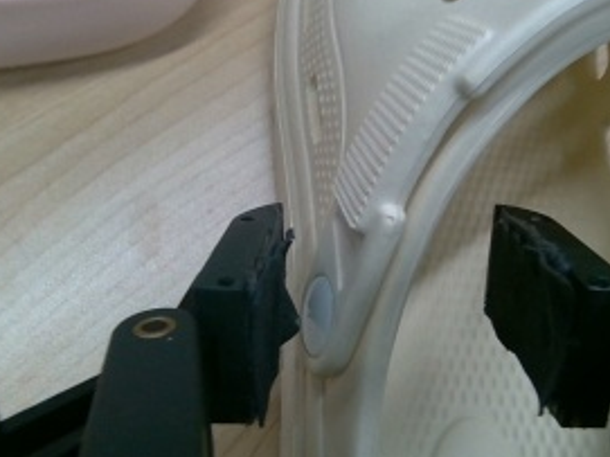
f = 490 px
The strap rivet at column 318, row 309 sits 8.6 cm from the camera.
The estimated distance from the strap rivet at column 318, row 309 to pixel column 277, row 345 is 1.0 cm.
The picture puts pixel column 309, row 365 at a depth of 9.0 cm.
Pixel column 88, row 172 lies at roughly 15.4 cm from the camera.
